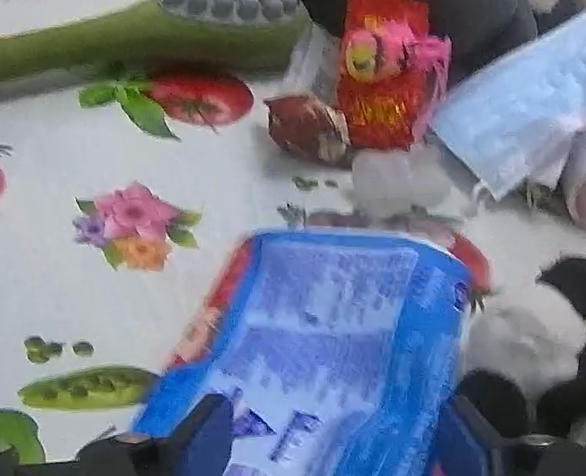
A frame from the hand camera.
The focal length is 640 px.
Distance of the point at 17,427 from the lens? (Unit: metres)

0.20 meters

How far apart, point to point, are the point at 385,125 and the point at 205,77? (Unit: metres)

0.12 meters

Give me the depth of the point at 131,66. (Unit: metres)

0.38 meters

Is the point at 205,77 more remote from the camera than the point at 98,266? Answer yes or no.

yes

Report the depth value at the point at 74,8. (Unit: metres)

0.41 meters

Could you estimate how far the point at 494,169 is from the camera? (Unit: metres)

0.37 meters

what's the real distance the point at 17,427 to the point at 131,66
(Unit: metres)

0.25 meters

